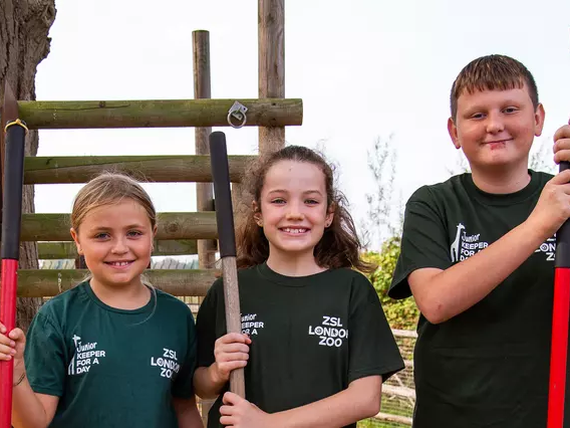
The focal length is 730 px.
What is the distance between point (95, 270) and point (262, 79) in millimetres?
2836

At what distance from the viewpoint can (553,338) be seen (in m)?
1.98

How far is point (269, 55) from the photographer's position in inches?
196

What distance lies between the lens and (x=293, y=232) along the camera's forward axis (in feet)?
7.77

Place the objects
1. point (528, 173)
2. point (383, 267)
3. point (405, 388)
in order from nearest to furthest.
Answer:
1. point (528, 173)
2. point (405, 388)
3. point (383, 267)

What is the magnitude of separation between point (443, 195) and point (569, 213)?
0.50m

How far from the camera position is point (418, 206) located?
2364 mm

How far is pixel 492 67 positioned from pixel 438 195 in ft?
1.42

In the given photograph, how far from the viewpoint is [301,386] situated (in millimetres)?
2213

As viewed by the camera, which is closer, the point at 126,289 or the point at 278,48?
the point at 126,289

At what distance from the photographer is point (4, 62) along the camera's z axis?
15.7 ft

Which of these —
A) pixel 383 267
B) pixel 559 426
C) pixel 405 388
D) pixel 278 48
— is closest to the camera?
pixel 559 426

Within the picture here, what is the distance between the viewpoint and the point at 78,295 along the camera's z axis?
238 centimetres

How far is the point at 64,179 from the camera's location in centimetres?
418

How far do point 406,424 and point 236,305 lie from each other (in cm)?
629

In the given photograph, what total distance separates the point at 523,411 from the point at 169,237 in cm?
246

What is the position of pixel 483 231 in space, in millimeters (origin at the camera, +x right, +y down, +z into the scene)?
(613, 54, 2264)

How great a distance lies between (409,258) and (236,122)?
6.54 ft

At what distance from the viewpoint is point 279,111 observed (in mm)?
4031

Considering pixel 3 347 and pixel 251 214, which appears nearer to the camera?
pixel 3 347

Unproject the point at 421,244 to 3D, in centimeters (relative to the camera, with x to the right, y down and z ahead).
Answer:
(43, 10, 227)

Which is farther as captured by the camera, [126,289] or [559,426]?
[126,289]

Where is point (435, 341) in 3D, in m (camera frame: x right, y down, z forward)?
(0.47, 0.40, 2.31)
